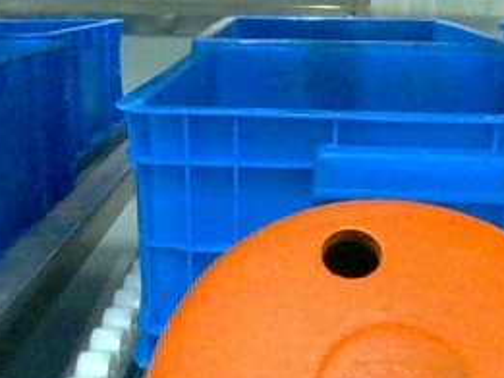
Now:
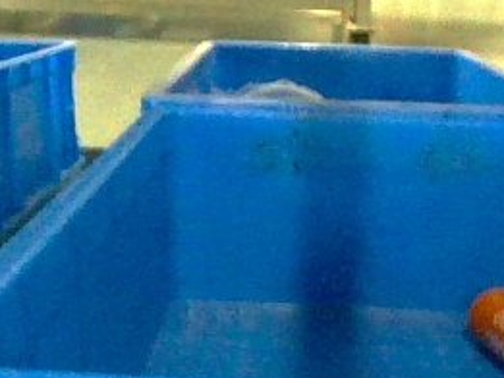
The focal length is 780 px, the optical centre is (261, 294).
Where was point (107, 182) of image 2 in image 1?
[185, 73]
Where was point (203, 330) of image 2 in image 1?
hidden
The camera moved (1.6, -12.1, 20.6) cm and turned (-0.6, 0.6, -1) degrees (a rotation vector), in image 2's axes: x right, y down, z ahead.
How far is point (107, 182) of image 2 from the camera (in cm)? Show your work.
In image 1: (185, 73)
Lens distortion: small
Without the rotation = (185, 73) rotated by (0.6, -0.6, 1) degrees = (180, 63)
Disparity in y = 63 - 182 = -119 px
Pixels from centre = 63 - 294 = -231 px
Depth = (focal length * move down - pixels from centre * move ahead) / disparity = (780 * (-12.1) - (-231) * 20.6) / (-119) = (-9438 - (-4758.6)) / (-119) = -4679.4 / (-119) = 39.3 cm
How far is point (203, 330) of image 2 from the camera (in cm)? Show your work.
In image 1: hidden, so can't triangulate
Depth by eye: about 57.3 cm
